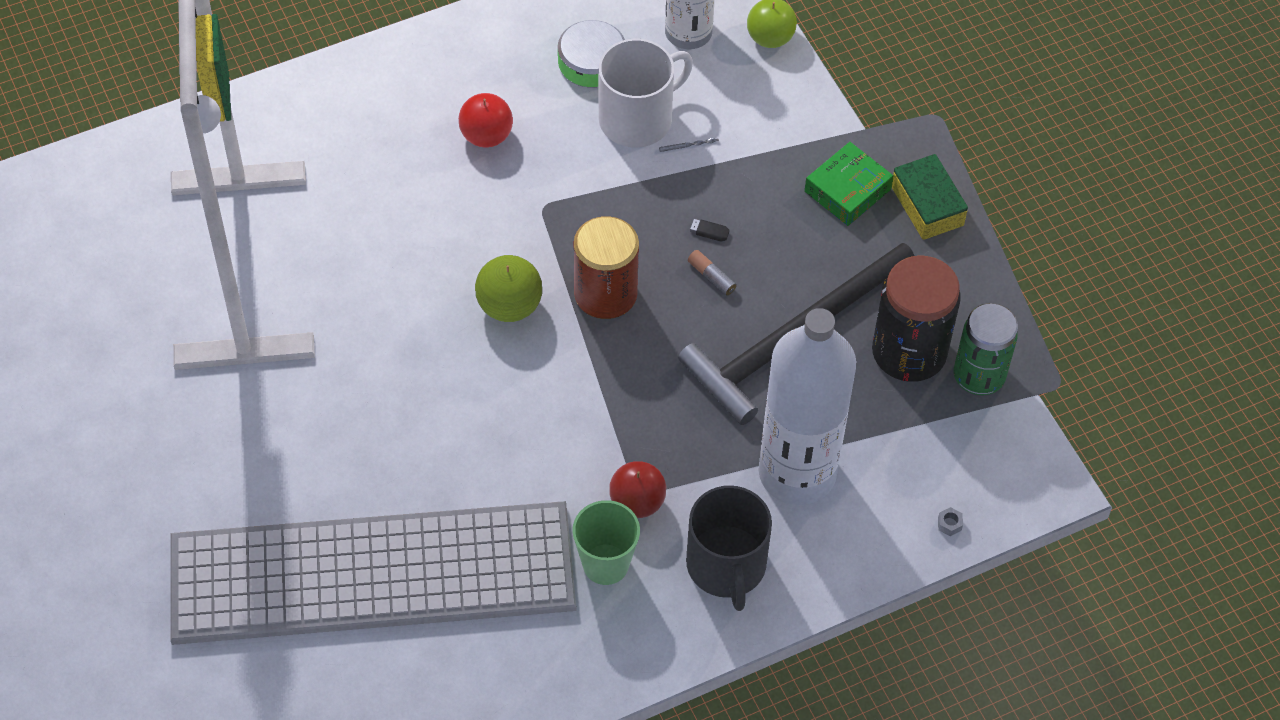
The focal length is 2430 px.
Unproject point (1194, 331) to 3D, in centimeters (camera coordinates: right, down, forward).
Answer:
(88.1, -4.5, 386.1)

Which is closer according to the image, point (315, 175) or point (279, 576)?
point (279, 576)

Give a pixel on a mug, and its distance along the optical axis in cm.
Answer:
[638, 91], 299.9 cm

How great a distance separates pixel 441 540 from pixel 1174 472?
4.885ft

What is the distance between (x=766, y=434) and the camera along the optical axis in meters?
2.63

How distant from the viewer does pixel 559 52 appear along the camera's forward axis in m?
2.99

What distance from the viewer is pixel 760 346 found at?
2781 mm

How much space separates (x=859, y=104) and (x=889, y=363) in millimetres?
1393

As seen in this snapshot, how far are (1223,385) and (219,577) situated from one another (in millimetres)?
1821

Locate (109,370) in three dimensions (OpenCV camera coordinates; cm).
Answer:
(-60.6, 1.2, 277.9)

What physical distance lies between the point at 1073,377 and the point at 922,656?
1.803ft

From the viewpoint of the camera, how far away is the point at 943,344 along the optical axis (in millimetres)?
2735

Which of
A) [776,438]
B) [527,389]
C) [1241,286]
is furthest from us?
[1241,286]

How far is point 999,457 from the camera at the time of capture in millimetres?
2740

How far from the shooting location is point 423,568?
263.8cm

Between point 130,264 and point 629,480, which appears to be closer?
point 629,480

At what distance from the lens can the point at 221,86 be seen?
2559 millimetres

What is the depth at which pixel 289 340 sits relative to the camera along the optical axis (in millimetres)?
2790
